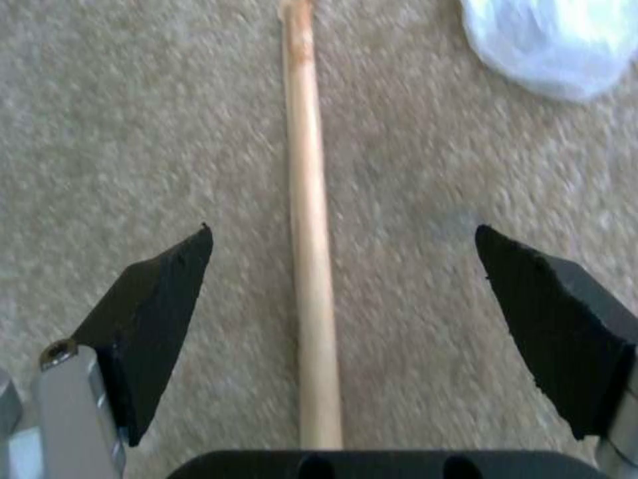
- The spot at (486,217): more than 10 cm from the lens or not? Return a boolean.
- true
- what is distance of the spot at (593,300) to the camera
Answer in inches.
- 3.2 in
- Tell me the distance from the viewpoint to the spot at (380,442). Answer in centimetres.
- 13.6 cm
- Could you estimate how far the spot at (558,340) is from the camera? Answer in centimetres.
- 8.5 cm
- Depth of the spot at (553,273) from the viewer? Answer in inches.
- 3.5 in
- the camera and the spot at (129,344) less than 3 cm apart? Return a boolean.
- false
